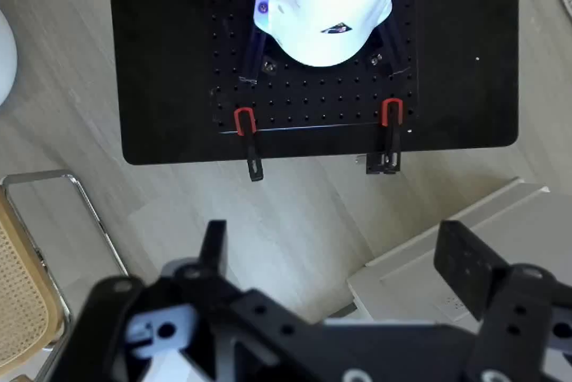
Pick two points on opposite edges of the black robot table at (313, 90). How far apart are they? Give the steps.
Actual size: about 60.4 cm
Edge pixels: (117, 90), (518, 90)
Apparent size = 518 - 117 = 401 px
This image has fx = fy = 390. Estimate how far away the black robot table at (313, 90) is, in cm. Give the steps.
Depth = focal length * actual size / apparent size = 390 * 60.4 / 401 = 58.7 cm
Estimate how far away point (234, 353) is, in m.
0.098
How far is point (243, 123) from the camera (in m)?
0.586
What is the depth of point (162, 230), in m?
1.391
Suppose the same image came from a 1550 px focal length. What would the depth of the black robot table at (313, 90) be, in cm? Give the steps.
Depth = focal length * actual size / apparent size = 1550 * 60.4 / 401 = 233.5 cm
